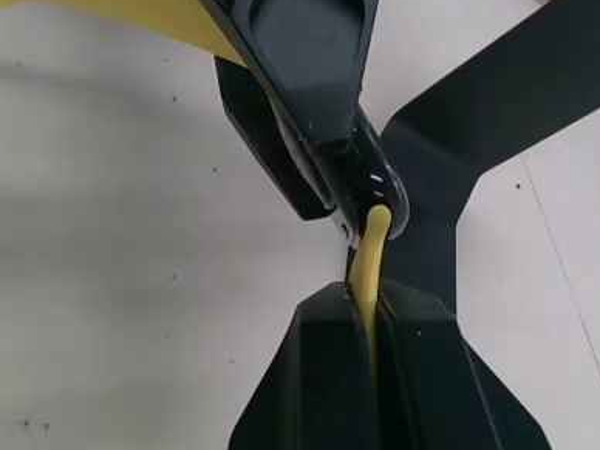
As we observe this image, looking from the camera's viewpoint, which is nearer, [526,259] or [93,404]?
[93,404]

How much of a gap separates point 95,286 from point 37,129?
4.8 cm

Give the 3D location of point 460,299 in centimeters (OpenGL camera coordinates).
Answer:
(6.5, -3.1, -24.8)

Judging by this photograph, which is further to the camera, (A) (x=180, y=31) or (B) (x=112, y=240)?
(B) (x=112, y=240)

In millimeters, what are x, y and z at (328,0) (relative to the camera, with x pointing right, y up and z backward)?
(4, 30, -82)

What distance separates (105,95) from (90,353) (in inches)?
3.16

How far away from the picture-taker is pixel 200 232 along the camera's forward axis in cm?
18.7

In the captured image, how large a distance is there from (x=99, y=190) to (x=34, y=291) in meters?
0.035

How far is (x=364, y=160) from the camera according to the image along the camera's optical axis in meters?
0.088

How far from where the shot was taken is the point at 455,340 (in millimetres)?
73

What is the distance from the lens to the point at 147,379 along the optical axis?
0.522 feet

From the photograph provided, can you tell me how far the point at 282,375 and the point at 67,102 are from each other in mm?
137

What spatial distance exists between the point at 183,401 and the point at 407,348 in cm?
10.6

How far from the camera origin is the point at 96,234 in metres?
0.168

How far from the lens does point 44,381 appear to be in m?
0.145

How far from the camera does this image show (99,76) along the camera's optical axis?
18.8 cm

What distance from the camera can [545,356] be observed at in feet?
0.873

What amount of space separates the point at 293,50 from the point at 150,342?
0.107 metres

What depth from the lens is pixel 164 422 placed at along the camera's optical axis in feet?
0.515

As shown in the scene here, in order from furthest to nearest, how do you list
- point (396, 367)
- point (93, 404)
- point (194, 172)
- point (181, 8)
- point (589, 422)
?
1. point (589, 422)
2. point (194, 172)
3. point (93, 404)
4. point (181, 8)
5. point (396, 367)

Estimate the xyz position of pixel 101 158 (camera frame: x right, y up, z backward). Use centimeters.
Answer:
(-5.8, 1.9, -17.8)

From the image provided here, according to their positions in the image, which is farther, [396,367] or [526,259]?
[526,259]

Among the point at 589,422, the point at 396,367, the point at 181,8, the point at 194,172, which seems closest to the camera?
the point at 396,367
